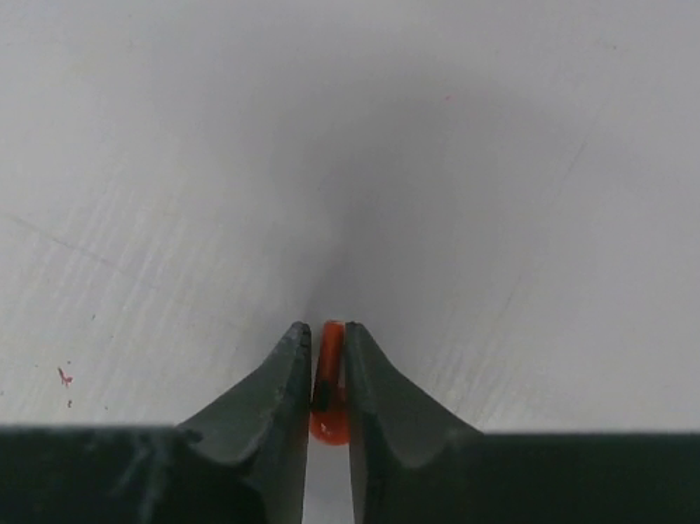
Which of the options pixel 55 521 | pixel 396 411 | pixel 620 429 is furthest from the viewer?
pixel 620 429

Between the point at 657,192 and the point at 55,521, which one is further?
the point at 657,192

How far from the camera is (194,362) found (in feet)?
0.497

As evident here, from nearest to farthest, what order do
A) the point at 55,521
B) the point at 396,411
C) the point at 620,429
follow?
the point at 55,521
the point at 396,411
the point at 620,429

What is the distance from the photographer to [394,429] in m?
0.077

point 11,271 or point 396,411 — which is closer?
point 396,411

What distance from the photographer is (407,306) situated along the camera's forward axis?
15.2cm

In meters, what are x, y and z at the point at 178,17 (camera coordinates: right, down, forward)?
(-0.048, -0.069, 0.153)

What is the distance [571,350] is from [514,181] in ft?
0.162

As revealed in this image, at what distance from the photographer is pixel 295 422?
82 mm

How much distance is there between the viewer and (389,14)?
153mm

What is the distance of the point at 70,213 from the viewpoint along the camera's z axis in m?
0.152

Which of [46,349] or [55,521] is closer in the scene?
[55,521]

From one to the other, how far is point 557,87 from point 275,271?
0.305 feet

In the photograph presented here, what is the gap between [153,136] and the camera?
15.2cm

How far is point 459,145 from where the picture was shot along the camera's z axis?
15.2 cm

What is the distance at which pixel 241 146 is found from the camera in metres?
0.152

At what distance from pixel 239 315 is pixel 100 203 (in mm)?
51

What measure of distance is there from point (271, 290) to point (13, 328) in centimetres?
7.5

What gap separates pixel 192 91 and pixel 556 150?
0.336 feet

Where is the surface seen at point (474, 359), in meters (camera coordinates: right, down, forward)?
(0.034, 0.027, 0.152)

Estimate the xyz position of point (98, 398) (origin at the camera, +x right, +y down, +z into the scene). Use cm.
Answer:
(-7.1, 3.9, 15.1)

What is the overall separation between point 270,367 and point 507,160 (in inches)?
3.51
